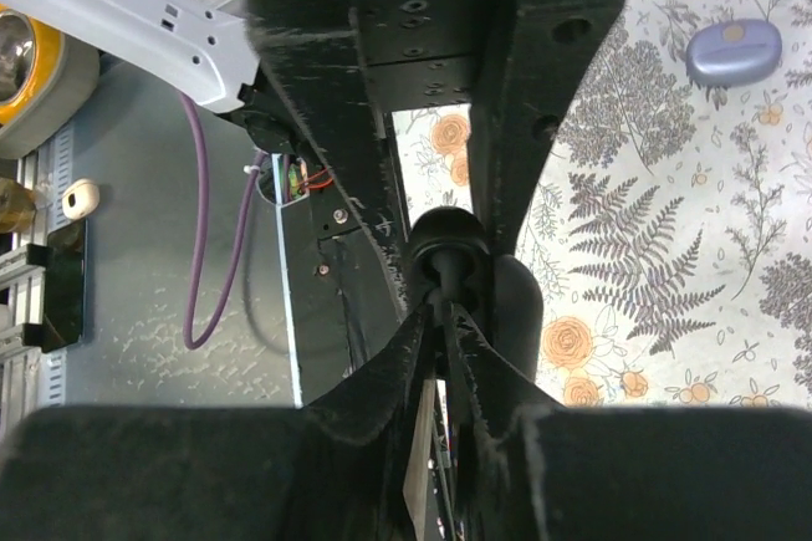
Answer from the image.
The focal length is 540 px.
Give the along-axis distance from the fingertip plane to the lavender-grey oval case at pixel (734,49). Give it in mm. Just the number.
280
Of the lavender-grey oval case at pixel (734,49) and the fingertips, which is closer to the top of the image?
the lavender-grey oval case at pixel (734,49)
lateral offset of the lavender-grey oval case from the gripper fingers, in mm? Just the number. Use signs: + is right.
214
